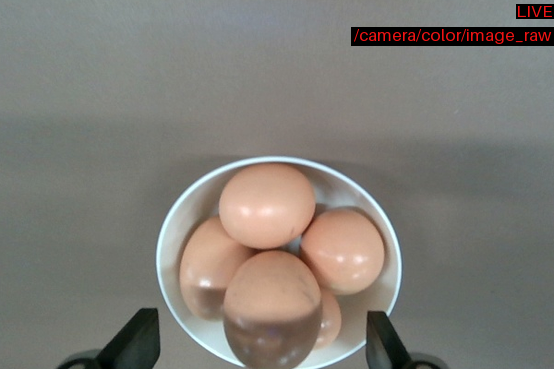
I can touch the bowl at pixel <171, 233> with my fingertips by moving 5 cm to the left, 4 cm up and 2 cm forward.
